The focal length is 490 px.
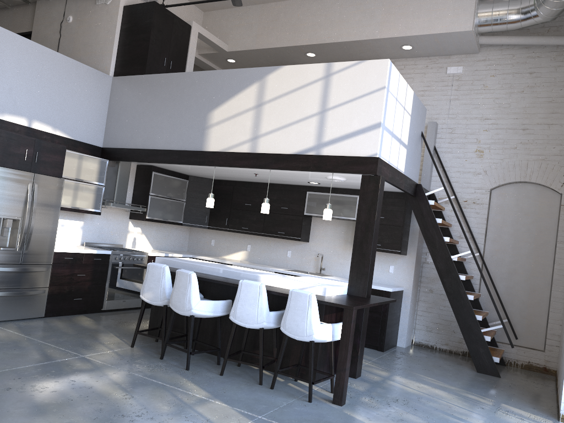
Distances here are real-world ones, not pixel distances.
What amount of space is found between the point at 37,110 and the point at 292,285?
13.8ft

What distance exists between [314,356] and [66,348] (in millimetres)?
2506

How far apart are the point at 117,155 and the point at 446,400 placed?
5.46 meters

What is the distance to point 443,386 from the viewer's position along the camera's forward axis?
5374 millimetres

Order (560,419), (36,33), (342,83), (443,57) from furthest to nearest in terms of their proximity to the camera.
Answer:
(36,33), (443,57), (342,83), (560,419)

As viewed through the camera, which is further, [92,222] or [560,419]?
[92,222]

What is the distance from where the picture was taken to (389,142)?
223 inches

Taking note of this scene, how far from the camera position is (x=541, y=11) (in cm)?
646

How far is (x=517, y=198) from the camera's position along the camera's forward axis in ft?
23.5

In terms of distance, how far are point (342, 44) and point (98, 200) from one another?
4.52 metres

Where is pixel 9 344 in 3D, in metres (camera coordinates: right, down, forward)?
(-2.69, 1.24, 4.81)

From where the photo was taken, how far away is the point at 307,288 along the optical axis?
495cm

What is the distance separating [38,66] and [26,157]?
1.46 m

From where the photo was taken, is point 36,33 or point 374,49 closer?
point 374,49

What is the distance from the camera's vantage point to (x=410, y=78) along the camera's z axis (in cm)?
804

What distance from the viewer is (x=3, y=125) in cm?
608

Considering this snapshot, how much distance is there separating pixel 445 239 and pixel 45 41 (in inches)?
287

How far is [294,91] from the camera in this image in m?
5.91

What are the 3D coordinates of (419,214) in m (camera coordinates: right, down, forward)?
(1.92, -0.06, 6.81)

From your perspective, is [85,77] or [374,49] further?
[374,49]

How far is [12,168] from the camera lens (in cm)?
564

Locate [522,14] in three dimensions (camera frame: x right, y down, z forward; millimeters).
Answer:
(3299, -2806, 6702)

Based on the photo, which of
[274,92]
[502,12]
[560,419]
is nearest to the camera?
[560,419]
